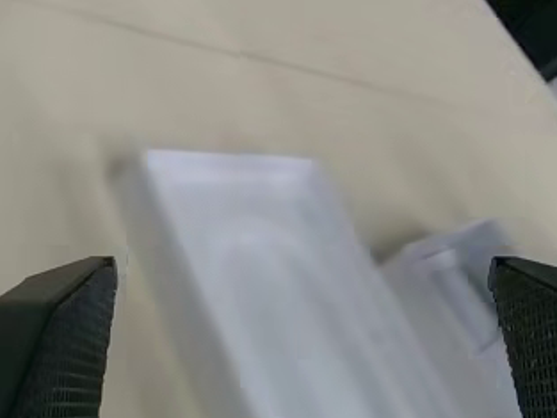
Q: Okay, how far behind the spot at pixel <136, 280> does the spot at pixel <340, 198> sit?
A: About 10.9 centimetres.
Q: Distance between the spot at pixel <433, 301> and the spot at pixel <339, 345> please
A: About 7.4 centimetres.
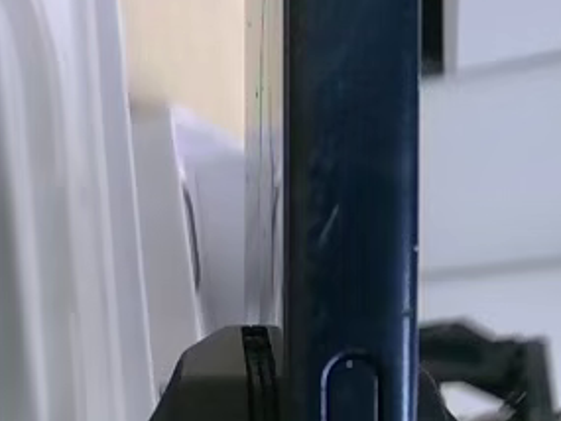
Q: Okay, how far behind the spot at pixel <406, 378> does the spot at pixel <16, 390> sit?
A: About 9.5 centimetres.
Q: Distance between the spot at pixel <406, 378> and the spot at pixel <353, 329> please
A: About 0.6 centimetres.
